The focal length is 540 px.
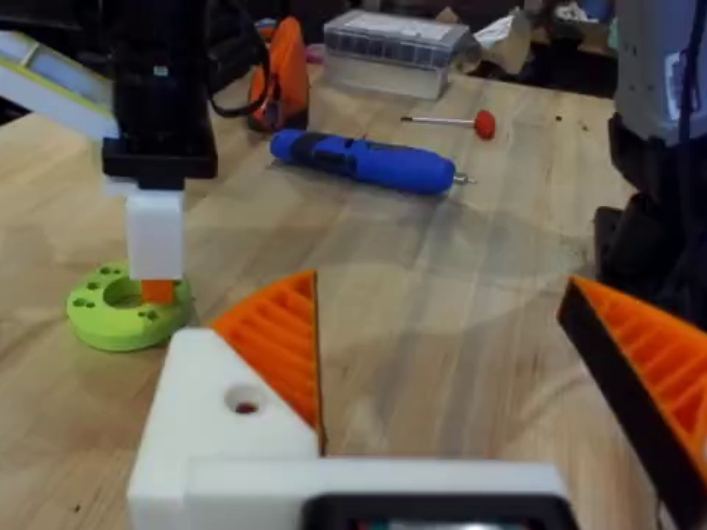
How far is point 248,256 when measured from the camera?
1.552 ft

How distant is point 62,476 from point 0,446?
0.05m

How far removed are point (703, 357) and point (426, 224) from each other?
1.252ft

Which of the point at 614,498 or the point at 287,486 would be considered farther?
the point at 614,498

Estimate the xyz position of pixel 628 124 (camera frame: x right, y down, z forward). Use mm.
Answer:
(205, -105, 419)

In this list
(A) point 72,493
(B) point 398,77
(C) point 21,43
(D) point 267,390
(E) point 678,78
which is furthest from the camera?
(B) point 398,77

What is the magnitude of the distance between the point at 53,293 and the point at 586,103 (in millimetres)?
808

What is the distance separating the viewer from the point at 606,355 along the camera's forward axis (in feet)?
0.57

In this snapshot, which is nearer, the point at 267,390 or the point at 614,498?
the point at 267,390

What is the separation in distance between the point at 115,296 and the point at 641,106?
410 mm

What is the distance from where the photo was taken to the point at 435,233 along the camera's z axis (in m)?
0.53

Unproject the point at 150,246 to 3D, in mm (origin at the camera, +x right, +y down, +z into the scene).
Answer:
(-130, -12, 336)

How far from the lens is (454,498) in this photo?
99 millimetres

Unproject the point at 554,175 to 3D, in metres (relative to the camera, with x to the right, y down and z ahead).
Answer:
(0.237, -0.105, 0.656)

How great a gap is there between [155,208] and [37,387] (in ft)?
0.48

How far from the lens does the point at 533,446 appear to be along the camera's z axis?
344 millimetres

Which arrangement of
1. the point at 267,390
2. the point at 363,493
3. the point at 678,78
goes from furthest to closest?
the point at 678,78 > the point at 267,390 > the point at 363,493

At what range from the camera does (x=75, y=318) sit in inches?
14.39

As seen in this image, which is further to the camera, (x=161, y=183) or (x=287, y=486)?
(x=161, y=183)

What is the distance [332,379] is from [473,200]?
0.30 m

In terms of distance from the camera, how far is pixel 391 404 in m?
0.36

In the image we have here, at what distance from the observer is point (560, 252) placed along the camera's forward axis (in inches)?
20.67

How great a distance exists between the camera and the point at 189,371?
0.451 feet
